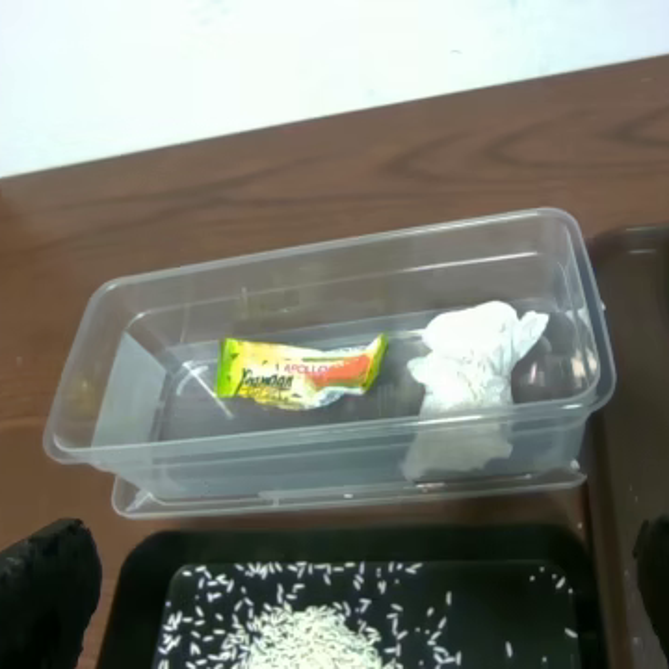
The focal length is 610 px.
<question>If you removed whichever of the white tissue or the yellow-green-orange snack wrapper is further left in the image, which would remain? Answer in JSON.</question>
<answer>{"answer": "the white tissue"}</answer>
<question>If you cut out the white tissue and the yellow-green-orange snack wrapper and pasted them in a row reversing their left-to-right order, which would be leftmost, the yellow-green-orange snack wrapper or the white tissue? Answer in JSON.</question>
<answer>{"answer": "the white tissue"}</answer>
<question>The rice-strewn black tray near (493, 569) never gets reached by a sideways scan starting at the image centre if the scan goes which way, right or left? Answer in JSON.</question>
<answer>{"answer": "left"}</answer>
